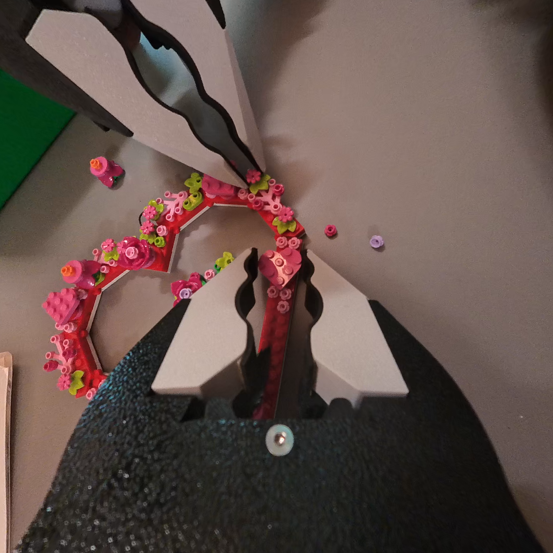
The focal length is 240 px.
For this image, determine the depth of the spot at pixel x=67, y=267. (in millimeters)
Answer: 159 mm.
How much farther than the spot at pixel x=84, y=66 is the spot at pixel x=394, y=156 from the camera? (in millimeters)
Answer: 59 mm.
how much farther is the spot at pixel x=405, y=48 compared to the spot at pixel x=499, y=336
(in millimeters)
Answer: 39 mm.
Please report the distance between the lens and the spot at pixel x=338, y=348. (in millimeters)
Answer: 74 mm.
Estimate the camera's range to the spot at pixel x=421, y=387. (in millimeters)
Answer: 64 mm.
